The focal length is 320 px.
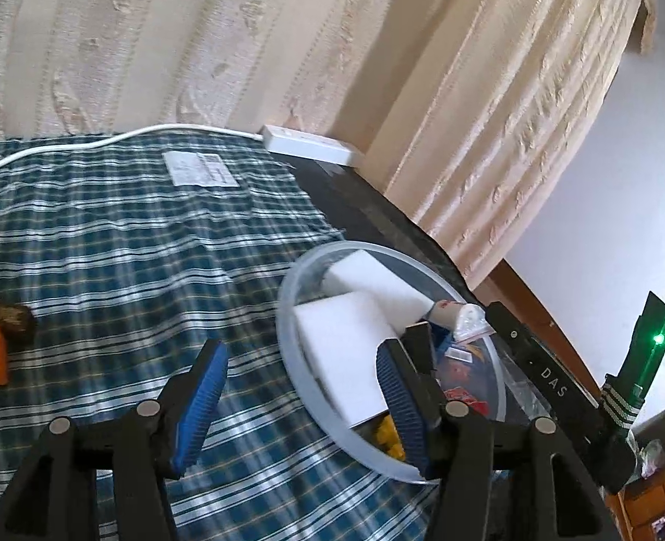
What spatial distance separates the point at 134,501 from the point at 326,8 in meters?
0.491

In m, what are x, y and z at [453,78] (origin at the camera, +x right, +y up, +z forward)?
(0.232, 0.348, 0.483)

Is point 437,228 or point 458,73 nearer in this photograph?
point 458,73

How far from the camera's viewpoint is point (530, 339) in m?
0.177

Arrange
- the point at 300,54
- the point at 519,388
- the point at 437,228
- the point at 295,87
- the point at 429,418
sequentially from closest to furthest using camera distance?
the point at 429,418 → the point at 519,388 → the point at 300,54 → the point at 295,87 → the point at 437,228

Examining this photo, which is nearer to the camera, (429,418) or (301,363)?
(429,418)

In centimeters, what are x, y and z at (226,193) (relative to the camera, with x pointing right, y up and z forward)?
(-11.5, 8.4, 32.9)

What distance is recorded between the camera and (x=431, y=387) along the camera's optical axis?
8.9 cm

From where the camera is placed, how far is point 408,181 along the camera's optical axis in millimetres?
630

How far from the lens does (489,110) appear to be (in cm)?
50.2

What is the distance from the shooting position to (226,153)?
39.8cm

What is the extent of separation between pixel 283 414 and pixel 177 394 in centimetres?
12.6

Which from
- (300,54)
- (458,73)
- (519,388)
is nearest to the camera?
(519,388)

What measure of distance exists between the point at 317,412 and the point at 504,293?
2.714 meters

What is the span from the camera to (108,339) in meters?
0.165

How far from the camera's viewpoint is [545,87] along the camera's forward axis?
65.8 cm

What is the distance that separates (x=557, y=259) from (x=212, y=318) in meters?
2.694

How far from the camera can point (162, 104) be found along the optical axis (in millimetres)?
326

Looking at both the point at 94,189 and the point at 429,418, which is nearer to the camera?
the point at 429,418

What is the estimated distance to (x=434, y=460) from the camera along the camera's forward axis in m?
0.065

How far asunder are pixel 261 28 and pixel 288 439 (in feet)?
1.408

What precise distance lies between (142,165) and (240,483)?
1.072 feet

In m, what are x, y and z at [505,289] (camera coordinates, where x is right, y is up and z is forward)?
(1.476, -0.167, 2.438)
